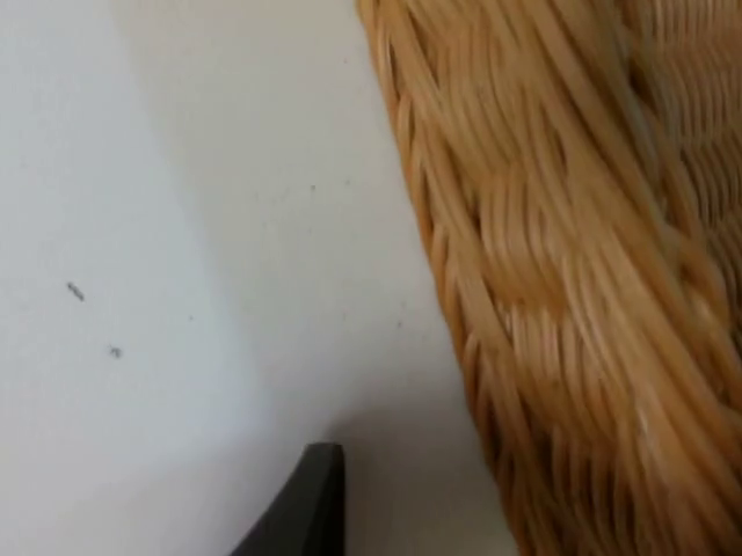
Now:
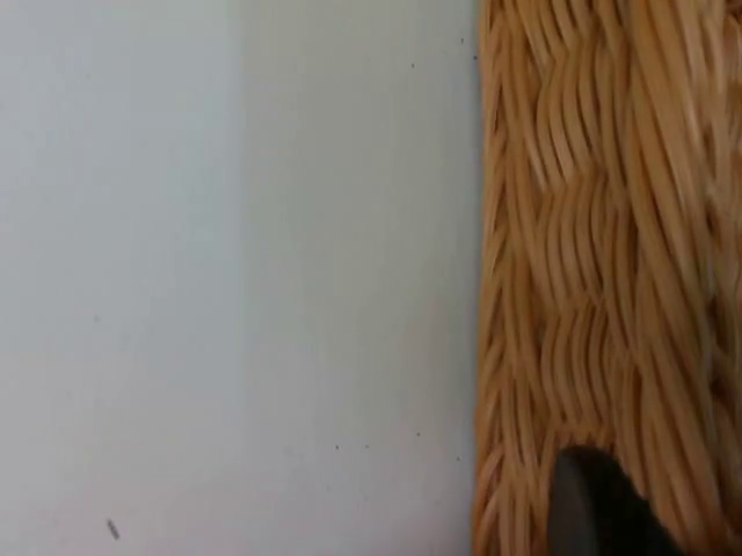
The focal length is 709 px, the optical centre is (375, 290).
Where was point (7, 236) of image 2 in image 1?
out of view
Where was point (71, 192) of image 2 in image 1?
out of view
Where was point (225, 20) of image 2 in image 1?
out of view
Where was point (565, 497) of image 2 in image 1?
on the gripper
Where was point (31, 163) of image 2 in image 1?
out of view
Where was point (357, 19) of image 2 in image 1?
out of view
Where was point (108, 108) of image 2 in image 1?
out of view
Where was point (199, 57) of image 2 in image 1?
out of view
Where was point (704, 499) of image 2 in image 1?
on the gripper
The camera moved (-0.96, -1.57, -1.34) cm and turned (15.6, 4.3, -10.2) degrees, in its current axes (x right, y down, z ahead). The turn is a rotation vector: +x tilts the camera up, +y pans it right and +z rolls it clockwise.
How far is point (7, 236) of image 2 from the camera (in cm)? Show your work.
Same point in image 1: out of view, so can't triangulate
Estimated depth ≈ 12.6 cm
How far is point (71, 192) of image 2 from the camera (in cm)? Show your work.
Same point in image 1: out of view, so can't triangulate
Estimated depth ≈ 13.5 cm
